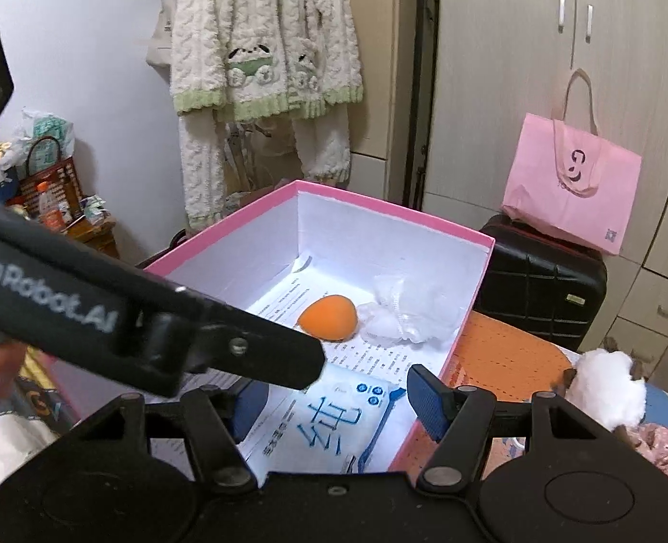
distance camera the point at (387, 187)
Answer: Depth: 120.8 centimetres.
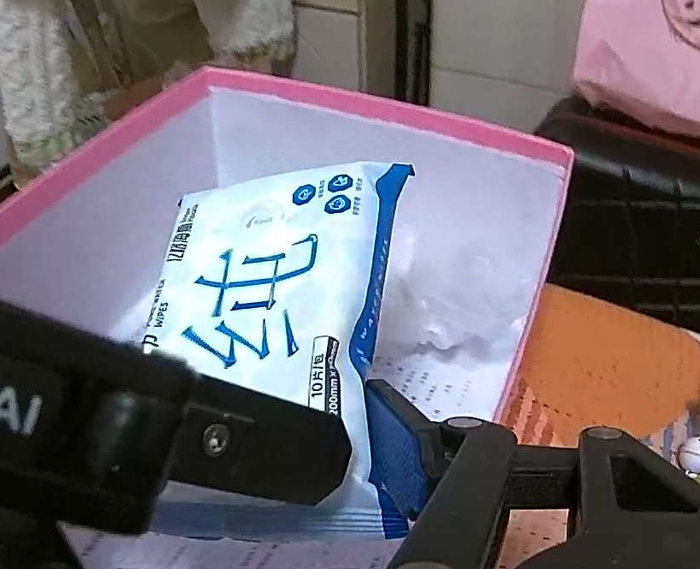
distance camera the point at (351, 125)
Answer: Depth: 32.1 centimetres.
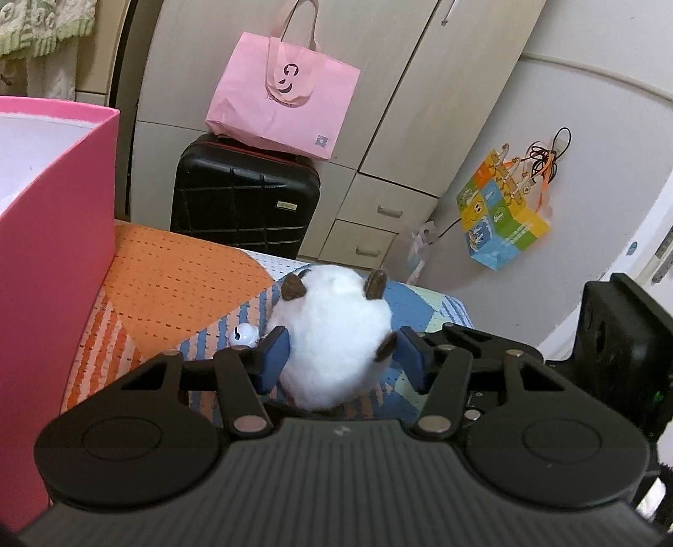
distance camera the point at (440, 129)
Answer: Depth: 90.9 centimetres.
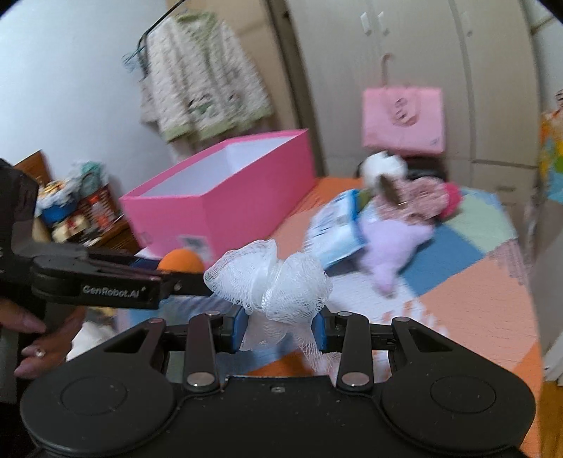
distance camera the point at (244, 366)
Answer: Depth: 19.9 centimetres.
